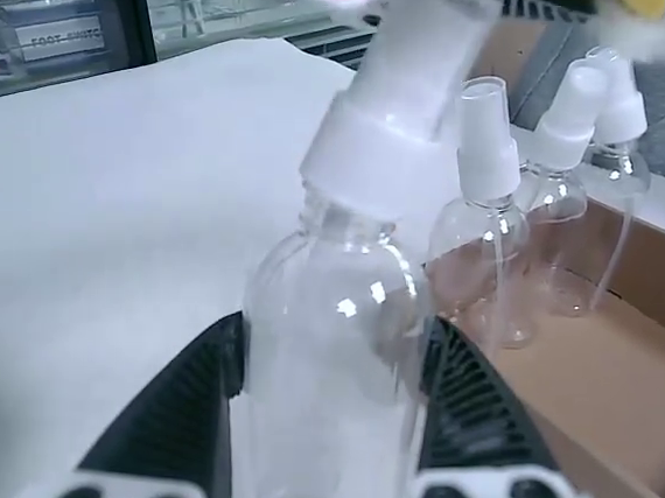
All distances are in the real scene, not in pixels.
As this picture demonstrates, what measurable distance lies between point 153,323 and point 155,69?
0.425 meters

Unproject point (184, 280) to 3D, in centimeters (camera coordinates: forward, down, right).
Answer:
(34.3, 2.0, -9.6)

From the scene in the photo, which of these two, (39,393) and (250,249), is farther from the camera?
(250,249)

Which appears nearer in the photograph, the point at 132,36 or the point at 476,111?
the point at 476,111

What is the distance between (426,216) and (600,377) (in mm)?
175

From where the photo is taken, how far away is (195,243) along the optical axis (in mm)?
375

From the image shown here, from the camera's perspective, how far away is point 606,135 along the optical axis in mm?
256

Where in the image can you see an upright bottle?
(335, 364)

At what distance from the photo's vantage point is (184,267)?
1.162ft

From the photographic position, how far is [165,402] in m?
0.099

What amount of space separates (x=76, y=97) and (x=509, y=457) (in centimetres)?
59.0

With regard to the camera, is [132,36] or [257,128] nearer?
[257,128]

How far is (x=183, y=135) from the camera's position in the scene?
0.499 metres

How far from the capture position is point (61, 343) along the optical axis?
0.300 metres

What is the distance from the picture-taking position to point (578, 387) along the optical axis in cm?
27.7

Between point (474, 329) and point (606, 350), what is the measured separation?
0.082 meters

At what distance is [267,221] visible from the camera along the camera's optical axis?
40.0cm

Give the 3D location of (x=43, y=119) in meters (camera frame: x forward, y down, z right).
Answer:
(0.518, -0.126, -0.281)
